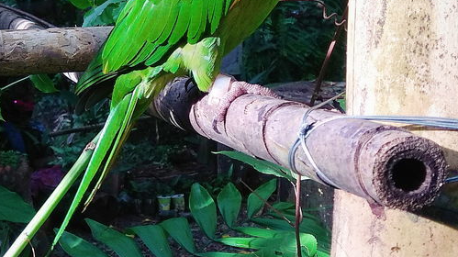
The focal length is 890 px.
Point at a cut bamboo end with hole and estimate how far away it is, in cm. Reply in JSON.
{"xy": [317, 143], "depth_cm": 46.4}
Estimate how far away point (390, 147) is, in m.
0.393
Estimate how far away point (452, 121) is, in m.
0.425
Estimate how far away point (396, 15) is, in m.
0.434
